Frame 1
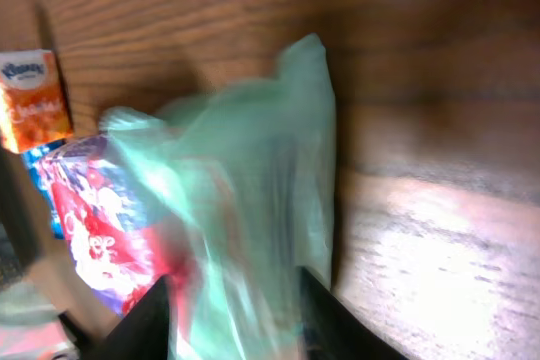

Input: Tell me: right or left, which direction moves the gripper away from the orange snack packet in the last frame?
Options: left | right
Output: right
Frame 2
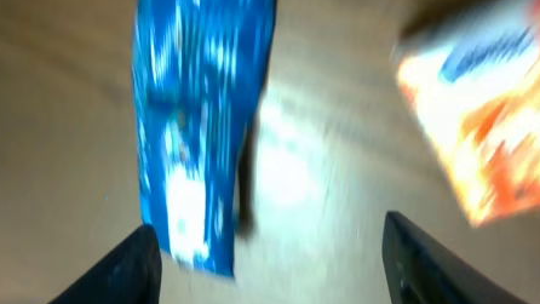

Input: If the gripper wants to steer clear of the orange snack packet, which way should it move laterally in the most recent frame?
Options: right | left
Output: left
